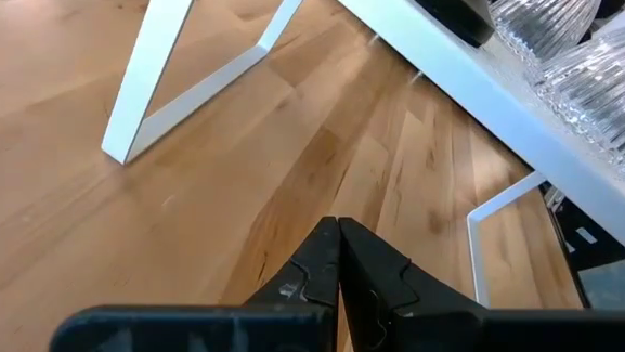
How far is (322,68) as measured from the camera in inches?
15.82

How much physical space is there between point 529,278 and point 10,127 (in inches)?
18.54

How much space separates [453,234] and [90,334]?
365 millimetres

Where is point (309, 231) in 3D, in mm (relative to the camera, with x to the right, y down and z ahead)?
(-3, 38, 243)

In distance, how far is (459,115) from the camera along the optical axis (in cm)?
60.9

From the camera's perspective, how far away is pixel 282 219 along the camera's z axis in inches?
9.19

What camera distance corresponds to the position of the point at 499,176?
544 millimetres

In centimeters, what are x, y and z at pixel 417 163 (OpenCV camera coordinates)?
(12.0, -1.5, 40.4)

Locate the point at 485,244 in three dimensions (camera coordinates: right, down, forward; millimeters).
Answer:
(187, 74, 383)

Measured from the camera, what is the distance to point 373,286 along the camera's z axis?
6.6 centimetres

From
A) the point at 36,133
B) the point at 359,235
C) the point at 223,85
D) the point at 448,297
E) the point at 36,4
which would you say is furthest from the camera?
the point at 223,85

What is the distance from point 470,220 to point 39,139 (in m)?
0.393

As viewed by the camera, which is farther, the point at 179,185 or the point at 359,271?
the point at 179,185

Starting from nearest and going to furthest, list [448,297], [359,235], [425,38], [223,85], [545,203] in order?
[448,297] → [359,235] → [425,38] → [223,85] → [545,203]

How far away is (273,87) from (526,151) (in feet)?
0.769

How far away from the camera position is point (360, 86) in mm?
435

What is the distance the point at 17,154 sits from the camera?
6.27 inches

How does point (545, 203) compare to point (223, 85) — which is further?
point (545, 203)

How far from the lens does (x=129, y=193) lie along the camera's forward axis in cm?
18.1

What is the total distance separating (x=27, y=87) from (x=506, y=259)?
444 mm

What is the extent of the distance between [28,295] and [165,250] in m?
0.056

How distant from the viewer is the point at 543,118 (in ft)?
0.444

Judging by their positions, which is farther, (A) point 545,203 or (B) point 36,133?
(A) point 545,203
